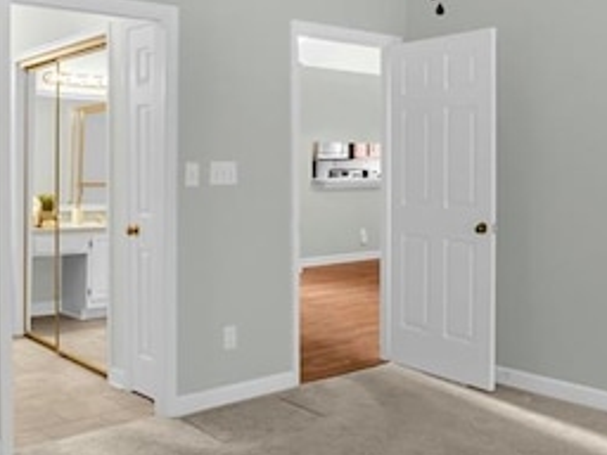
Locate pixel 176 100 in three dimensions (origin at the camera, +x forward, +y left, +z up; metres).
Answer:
(3.78, 0.64, 0.64)

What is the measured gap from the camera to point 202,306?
3.97m

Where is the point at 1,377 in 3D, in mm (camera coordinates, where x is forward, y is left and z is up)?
(3292, 1309, -645)

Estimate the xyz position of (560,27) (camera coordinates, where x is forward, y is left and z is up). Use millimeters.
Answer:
(4067, -1388, 1089)

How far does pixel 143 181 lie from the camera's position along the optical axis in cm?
405

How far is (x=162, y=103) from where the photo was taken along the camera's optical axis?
148 inches

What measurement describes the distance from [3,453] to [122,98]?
1941 mm

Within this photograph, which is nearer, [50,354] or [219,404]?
[219,404]

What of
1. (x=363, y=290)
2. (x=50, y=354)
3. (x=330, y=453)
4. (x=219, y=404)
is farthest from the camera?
(x=363, y=290)

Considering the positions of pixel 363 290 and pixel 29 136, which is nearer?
pixel 29 136

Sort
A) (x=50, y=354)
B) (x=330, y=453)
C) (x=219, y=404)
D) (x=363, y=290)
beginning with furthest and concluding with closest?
(x=363, y=290)
(x=50, y=354)
(x=219, y=404)
(x=330, y=453)

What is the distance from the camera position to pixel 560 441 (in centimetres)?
358

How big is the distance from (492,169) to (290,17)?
1.40m

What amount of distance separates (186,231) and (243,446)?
1098 mm

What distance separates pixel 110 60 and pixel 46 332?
237 centimetres

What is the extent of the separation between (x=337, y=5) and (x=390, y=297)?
1.82m

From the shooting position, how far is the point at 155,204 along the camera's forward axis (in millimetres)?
3872

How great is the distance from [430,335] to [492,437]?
0.98 metres

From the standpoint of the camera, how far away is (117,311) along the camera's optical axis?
4.36 meters

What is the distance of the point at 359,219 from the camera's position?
987 cm

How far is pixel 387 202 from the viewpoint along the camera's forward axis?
15.6 feet

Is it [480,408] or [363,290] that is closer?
[480,408]

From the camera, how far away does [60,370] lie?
15.5 ft
